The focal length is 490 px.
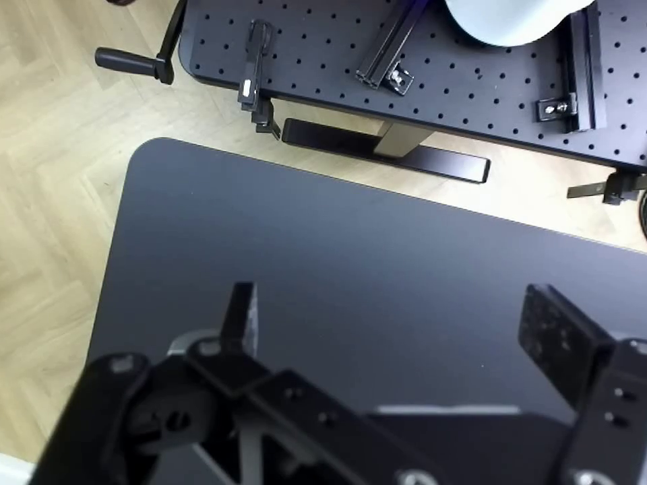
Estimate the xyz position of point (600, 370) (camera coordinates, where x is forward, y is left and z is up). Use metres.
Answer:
(0.104, -0.056, -0.026)

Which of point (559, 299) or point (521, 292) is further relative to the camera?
point (521, 292)

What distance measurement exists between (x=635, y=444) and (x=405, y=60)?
1.898 feet

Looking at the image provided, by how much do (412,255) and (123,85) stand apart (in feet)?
3.765

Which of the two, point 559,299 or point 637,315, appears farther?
point 637,315

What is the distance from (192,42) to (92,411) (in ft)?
1.984

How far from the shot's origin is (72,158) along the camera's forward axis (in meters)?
1.476

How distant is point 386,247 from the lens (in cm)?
72.3

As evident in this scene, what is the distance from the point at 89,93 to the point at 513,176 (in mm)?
1281

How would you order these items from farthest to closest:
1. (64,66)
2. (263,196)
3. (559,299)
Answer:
(64,66) > (263,196) > (559,299)

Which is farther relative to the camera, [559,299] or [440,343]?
[440,343]

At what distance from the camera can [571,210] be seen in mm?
1470

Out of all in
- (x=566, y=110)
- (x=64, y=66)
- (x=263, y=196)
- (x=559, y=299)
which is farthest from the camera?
(x=64, y=66)

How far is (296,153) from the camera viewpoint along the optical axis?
1.468 metres

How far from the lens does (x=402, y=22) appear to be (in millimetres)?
588

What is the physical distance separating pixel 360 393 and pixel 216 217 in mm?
337

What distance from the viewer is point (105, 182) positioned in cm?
148.0

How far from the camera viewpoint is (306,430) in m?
0.083

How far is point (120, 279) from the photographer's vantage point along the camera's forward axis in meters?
0.727

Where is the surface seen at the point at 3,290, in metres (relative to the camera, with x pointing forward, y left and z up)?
(1.502, 1.003, -0.151)

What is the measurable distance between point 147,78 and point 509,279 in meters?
1.212

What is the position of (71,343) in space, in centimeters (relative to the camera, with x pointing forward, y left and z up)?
(150.8, 78.8, -31.6)

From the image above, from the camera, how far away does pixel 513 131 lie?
60.2cm
